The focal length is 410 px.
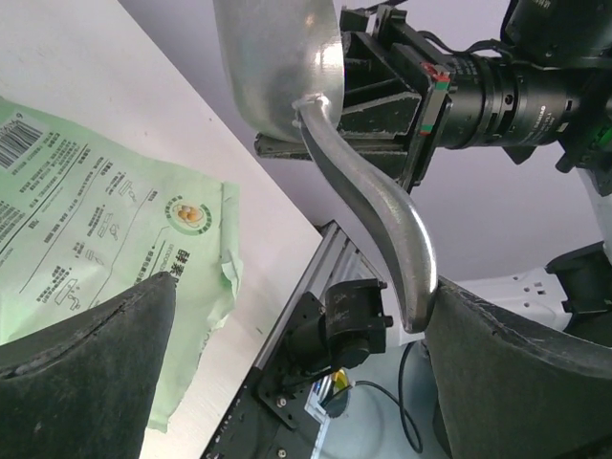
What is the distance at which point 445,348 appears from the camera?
0.396 feet

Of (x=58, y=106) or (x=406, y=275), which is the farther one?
(x=58, y=106)

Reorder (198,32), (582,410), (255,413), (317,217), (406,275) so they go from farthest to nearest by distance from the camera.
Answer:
1. (317,217)
2. (198,32)
3. (255,413)
4. (406,275)
5. (582,410)

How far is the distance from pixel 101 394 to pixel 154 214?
32.2 cm

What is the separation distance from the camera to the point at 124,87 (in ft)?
1.862

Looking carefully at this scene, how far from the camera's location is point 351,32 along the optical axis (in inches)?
10.46

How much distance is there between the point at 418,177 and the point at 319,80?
10.0 cm

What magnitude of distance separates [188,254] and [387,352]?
0.450 metres

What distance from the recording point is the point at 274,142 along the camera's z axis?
0.193 m

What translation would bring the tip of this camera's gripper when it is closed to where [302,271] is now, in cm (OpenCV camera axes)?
(-0.2, 4.8, 50.9)

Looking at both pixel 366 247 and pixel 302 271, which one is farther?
pixel 366 247

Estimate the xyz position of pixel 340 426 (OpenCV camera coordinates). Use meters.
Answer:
(0.046, 0.263, 0.543)

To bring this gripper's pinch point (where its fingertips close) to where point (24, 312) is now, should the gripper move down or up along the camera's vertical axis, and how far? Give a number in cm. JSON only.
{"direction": "down", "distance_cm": 4.1}

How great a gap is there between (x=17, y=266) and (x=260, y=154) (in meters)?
0.218

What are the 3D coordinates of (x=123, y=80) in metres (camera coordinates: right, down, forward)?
(-0.258, -0.210, 0.575)

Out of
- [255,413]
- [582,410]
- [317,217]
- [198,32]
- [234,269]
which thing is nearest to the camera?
[582,410]

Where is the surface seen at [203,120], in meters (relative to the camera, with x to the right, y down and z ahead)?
(-0.167, -0.178, 0.666)

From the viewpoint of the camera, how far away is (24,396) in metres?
0.067

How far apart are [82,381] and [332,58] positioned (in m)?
0.132

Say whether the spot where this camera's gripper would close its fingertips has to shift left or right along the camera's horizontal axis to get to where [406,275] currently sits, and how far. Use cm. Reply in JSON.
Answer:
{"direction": "right", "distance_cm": 3.4}

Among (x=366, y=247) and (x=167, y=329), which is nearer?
(x=167, y=329)

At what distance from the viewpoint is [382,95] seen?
215 mm

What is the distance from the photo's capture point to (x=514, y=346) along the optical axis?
82mm

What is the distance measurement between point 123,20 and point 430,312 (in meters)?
0.706

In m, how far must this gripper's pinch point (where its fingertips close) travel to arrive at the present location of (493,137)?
0.175

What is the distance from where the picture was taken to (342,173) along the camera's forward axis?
5.36 inches

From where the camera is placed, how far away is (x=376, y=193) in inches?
5.03
